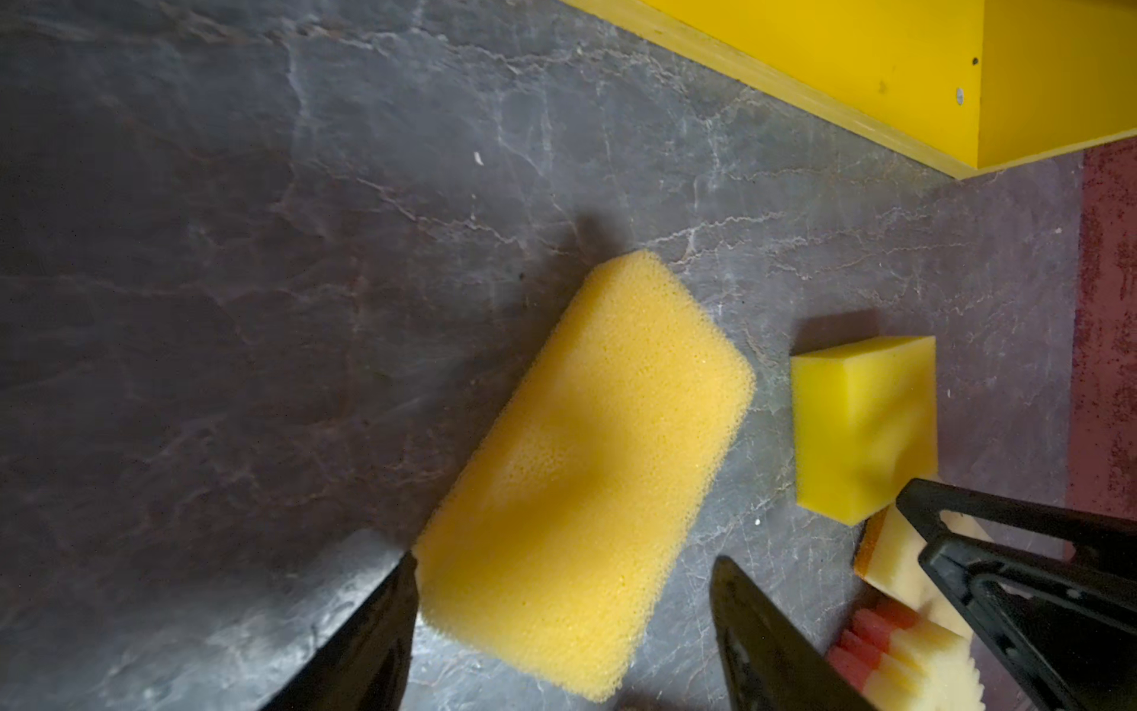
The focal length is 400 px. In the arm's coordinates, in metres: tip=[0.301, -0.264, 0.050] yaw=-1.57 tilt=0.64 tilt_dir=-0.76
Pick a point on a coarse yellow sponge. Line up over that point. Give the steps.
Coarse yellow sponge: pixel (585, 468)
Spot straight below the gripper: (536, 557)
Gap right in the picture ≈ 0.015 m
Gap up in the picture ≈ 0.020 m
Picture right, in the arm's axes = (cos(yaw), sin(yaw)) = (cos(-1.57), sin(-1.57)) = (0.001, -1.000)
Picture up, in the arm's axes = (-sin(yaw), cos(yaw)) = (1.000, 0.001)
Move = gap right · picture right + gap up · picture up = 0.015 · (0.001, -1.000) + 0.020 · (1.000, 0.001) = (0.020, -0.015) m
Goal = tip + move = (0.301, -0.264) + (0.020, -0.015) = (0.321, -0.279) m
Length of the move = √(0.020² + (-0.015)²) = 0.025 m
Lined up already (within 0.02 m)? 0.025 ≥ 0.02, so no
